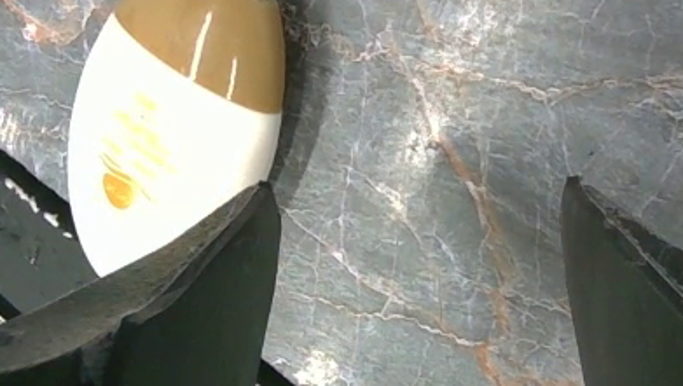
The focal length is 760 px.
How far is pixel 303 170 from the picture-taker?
0.670 ft

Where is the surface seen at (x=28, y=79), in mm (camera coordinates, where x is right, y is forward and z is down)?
(-100, 253, -37)

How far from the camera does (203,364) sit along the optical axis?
0.340 ft

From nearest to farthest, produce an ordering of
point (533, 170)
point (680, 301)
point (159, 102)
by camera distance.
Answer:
1. point (680, 301)
2. point (533, 170)
3. point (159, 102)

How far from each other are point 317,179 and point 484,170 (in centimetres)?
4.7

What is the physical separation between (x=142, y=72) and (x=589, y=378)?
12.9 cm

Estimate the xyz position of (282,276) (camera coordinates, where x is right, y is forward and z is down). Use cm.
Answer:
(-1.6, 21.4, 2.3)

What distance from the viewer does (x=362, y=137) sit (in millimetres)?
193

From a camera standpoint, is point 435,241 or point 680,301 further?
point 435,241

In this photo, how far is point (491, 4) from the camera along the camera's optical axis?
0.553 feet

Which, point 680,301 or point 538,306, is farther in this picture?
point 538,306

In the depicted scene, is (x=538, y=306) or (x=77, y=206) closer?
(x=538, y=306)

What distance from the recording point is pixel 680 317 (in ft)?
0.263

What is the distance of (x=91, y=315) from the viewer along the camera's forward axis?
0.291ft

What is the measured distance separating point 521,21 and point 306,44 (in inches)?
2.30

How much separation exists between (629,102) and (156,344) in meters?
0.114

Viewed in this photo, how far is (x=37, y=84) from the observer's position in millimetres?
251

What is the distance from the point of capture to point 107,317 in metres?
0.087

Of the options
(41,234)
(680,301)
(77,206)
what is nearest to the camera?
(680,301)

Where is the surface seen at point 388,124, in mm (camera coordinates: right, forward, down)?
(12, 188, -17)

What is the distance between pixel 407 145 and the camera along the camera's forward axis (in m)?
0.187

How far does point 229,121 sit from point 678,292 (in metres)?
0.124
